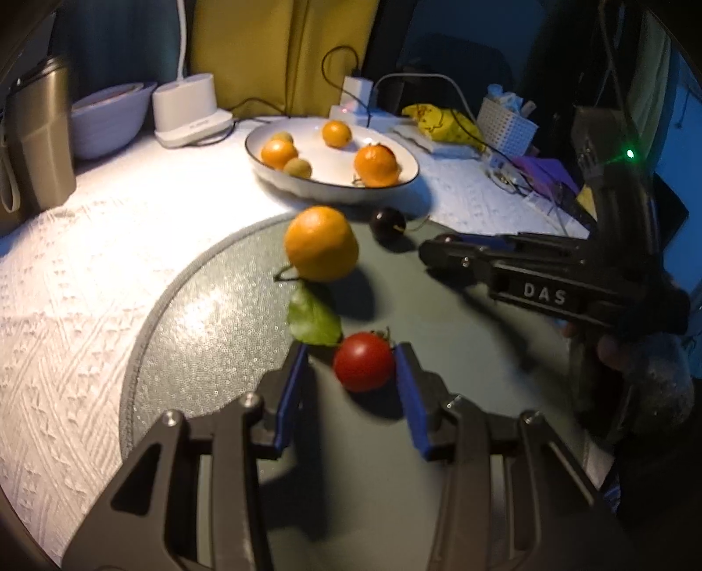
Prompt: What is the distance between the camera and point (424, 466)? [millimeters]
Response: 104mm.

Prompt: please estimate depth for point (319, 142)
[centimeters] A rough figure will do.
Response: 29cm.

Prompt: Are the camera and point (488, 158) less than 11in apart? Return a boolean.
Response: False

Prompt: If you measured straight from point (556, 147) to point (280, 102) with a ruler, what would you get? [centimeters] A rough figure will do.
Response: 106cm.

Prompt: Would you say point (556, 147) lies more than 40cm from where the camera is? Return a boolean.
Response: True

